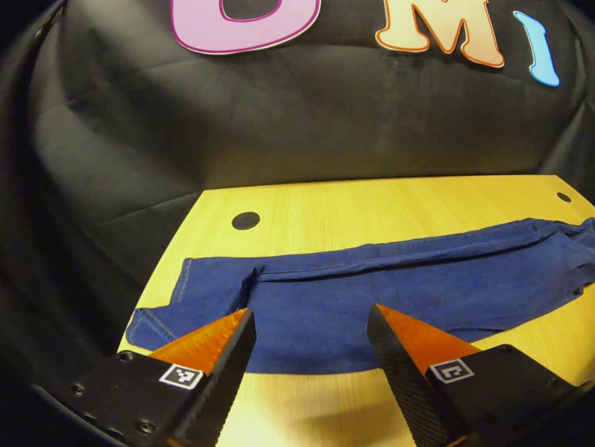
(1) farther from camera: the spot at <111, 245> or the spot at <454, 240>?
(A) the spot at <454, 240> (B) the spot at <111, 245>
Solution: B
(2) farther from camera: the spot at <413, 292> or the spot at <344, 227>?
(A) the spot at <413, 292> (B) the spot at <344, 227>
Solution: B
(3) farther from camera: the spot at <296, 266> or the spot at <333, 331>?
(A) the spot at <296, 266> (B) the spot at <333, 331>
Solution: A
